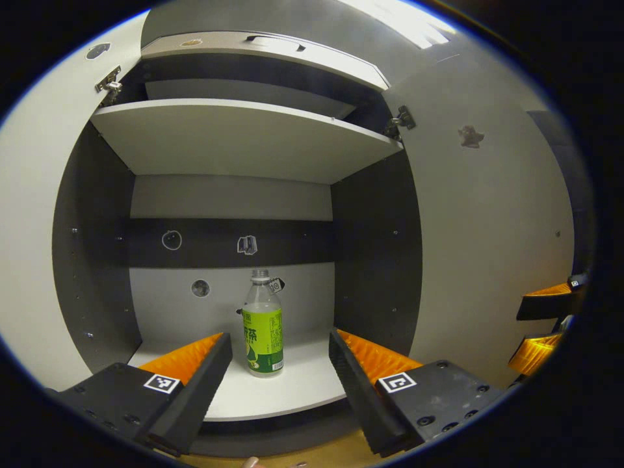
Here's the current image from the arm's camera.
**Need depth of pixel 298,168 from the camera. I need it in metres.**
Approx. 0.431 m

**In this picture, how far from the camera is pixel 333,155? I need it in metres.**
Approx. 0.374 m

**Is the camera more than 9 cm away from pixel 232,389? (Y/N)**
Y

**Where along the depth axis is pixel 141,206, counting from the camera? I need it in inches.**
Approx. 13.1 in

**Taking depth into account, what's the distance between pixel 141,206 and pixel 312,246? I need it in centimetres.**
Approx. 41.5 cm

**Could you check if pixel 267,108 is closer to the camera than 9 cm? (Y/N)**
N

